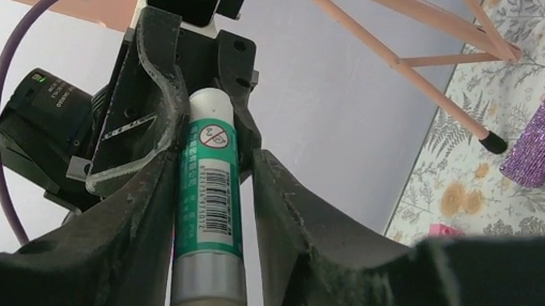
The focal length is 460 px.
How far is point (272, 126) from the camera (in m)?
0.774
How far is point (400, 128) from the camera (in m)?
0.784
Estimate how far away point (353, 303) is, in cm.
4.8
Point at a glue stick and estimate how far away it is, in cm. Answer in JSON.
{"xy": [207, 274], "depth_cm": 11.3}
